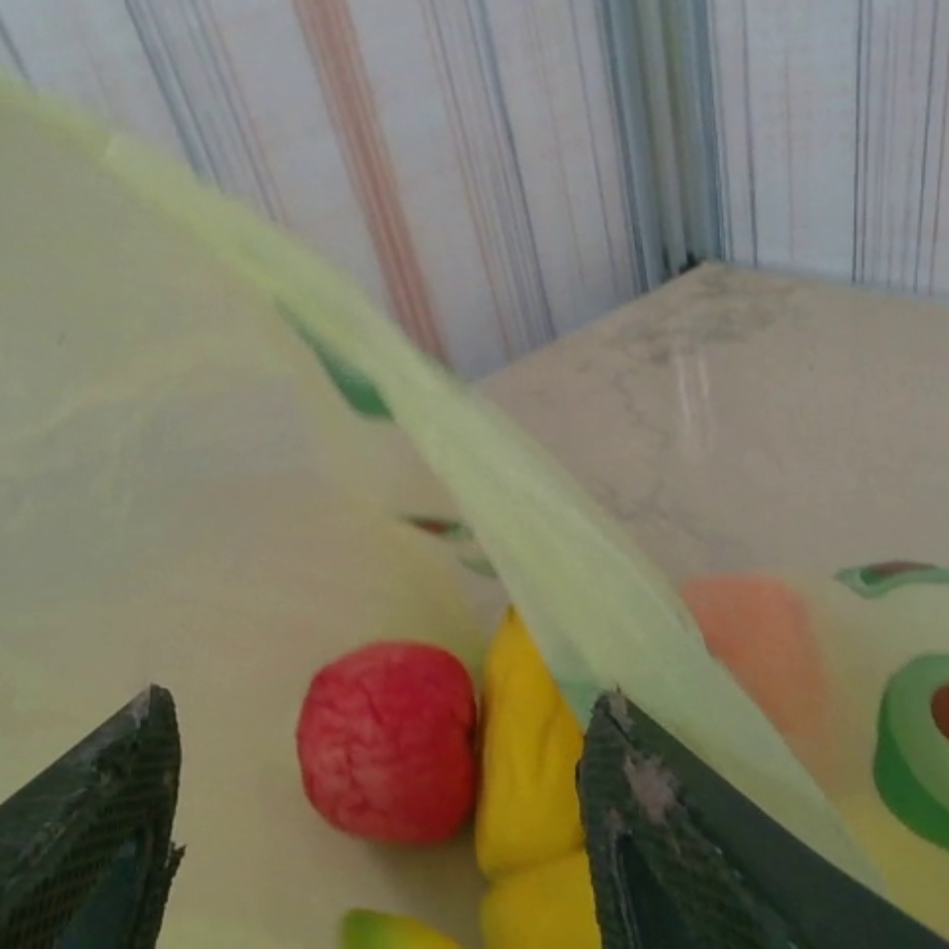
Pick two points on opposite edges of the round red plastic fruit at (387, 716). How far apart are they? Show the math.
Real size ≈ 6.2 cm
Edge pixels: (387, 641), (387, 841)
Size in the image = 841 − 641 = 200 px
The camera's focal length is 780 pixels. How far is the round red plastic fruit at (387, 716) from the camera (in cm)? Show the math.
Distance = focal length × real size ÷ size in the image = 780 × 6.2 ÷ 200 = 24.2 cm
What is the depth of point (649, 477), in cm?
41.9
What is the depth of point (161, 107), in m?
0.493
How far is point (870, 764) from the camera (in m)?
0.246
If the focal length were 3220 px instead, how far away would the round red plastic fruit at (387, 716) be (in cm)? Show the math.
Distance = focal length × real size ÷ size in the image = 3220 × 6.2 ÷ 200 = 99.8 cm
